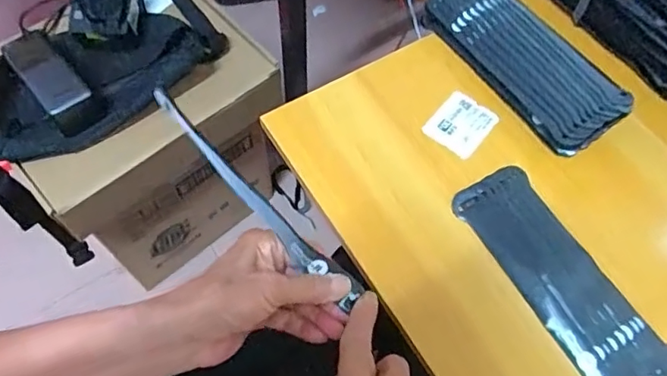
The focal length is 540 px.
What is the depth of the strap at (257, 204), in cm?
35.3
